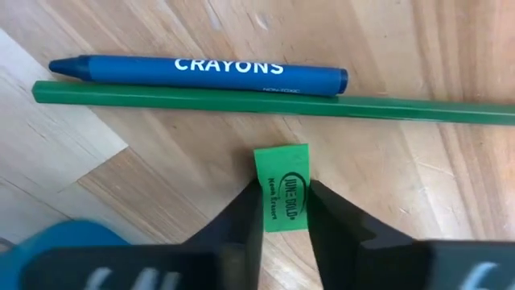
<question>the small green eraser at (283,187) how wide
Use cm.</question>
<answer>1.8 cm</answer>
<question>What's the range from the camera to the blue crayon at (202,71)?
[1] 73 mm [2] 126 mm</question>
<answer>1</answer>
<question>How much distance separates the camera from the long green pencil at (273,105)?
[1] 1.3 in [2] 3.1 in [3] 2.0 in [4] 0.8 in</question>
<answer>2</answer>
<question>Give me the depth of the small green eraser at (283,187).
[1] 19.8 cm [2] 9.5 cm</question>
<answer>2</answer>
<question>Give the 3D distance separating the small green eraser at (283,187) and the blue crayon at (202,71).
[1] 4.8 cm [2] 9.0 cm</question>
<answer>1</answer>
